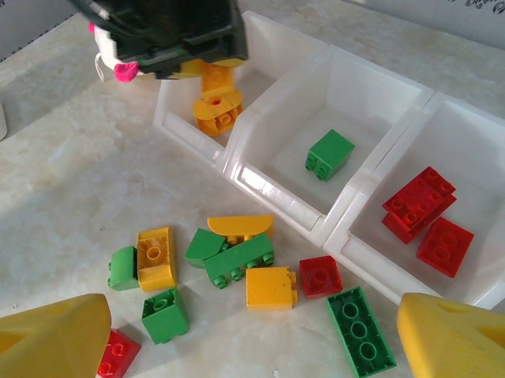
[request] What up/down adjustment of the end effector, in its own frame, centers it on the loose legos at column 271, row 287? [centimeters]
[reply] down: 11.6
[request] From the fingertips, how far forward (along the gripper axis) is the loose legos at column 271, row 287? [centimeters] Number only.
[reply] 13.4
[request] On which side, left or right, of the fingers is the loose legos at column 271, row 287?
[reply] right
